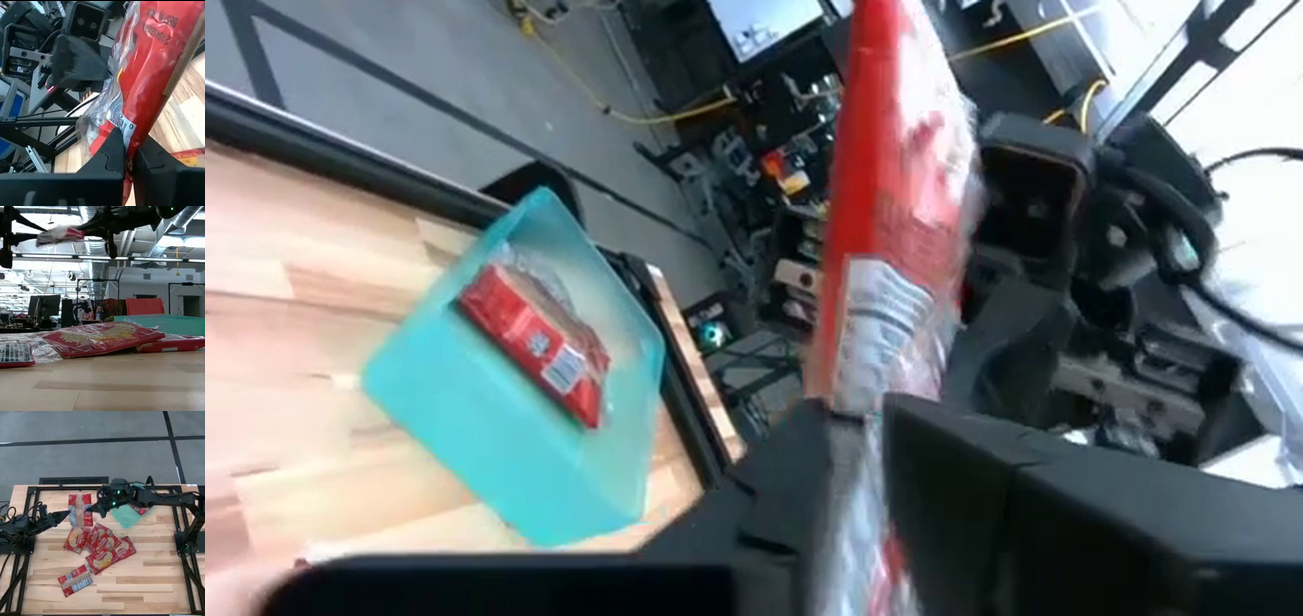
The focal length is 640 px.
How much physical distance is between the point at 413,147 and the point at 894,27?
237.8 cm

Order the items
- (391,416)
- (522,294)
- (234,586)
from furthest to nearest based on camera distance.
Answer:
(522,294) > (391,416) > (234,586)

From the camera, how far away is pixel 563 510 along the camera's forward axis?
42.1 centimetres

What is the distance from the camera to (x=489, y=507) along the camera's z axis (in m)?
0.415

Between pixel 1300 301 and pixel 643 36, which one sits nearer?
pixel 1300 301

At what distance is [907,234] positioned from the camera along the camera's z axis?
11.9cm

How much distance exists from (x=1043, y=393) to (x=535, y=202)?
444 millimetres

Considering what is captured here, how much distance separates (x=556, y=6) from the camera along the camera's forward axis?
3888 millimetres

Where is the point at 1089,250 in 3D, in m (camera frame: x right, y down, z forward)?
(0.140, -0.024, 0.257)

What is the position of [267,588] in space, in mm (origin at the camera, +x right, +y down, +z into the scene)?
(-201, 117, 274)

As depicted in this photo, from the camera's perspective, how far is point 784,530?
64 millimetres

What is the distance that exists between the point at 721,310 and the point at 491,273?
2.365 metres

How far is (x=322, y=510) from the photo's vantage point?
314 mm

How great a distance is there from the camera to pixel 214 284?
1.061 feet

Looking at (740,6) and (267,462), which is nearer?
(267,462)

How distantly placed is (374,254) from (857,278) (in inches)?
16.69

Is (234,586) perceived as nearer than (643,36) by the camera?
Yes

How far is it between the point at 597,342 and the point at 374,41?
223.1 cm

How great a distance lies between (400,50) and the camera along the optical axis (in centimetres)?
237.7

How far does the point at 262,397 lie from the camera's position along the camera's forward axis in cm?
31.7

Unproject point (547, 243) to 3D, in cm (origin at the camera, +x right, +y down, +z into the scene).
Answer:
(-17.6, -5.5, 56.4)

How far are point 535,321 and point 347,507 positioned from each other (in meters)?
0.193

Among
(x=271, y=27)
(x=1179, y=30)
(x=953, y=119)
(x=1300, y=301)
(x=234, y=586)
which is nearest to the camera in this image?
(x=953, y=119)
